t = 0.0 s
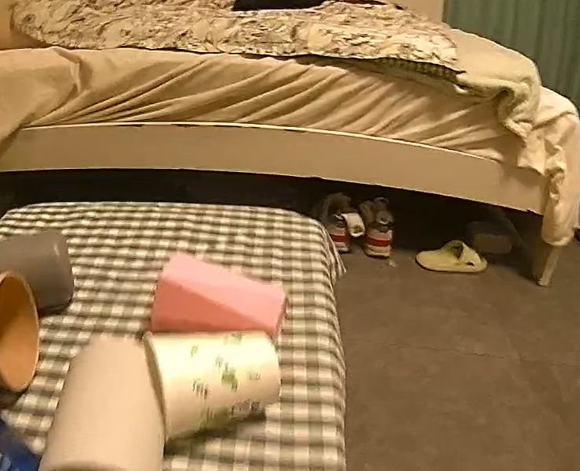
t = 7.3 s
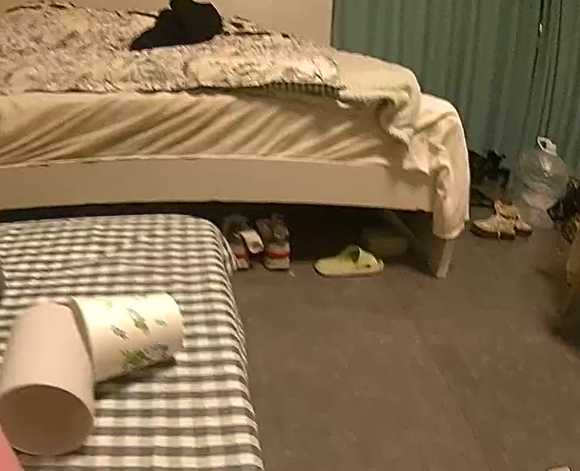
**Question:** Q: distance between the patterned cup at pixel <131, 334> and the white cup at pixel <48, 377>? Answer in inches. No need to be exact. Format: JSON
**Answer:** {"result_in": 3}

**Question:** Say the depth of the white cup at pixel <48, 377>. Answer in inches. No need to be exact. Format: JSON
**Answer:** {"result_in": 10}

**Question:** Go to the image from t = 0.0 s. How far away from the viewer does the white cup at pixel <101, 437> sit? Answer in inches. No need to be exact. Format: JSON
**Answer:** {"result_in": 9}

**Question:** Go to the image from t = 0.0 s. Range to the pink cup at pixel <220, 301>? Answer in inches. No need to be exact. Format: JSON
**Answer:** {"result_in": 14}

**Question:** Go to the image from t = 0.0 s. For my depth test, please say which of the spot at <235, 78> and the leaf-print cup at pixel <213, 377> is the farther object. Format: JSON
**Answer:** {"result": "spot at <235, 78>"}

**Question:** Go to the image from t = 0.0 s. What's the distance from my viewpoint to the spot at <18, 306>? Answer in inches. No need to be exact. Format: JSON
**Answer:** {"result_in": 13}

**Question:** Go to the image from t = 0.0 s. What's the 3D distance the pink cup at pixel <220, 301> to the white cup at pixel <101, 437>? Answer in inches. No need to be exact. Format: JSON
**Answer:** {"result_in": 6}

